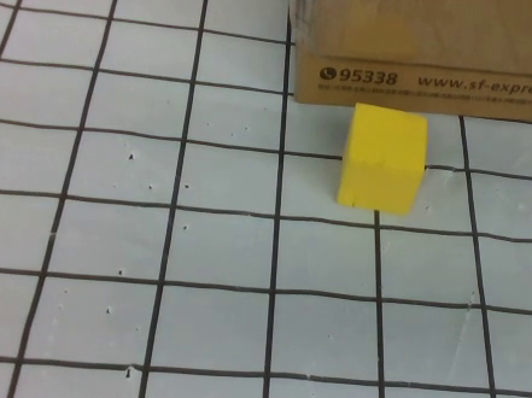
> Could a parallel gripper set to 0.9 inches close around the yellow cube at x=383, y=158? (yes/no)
No.
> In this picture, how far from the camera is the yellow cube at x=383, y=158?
Somewhere near 0.335 metres.
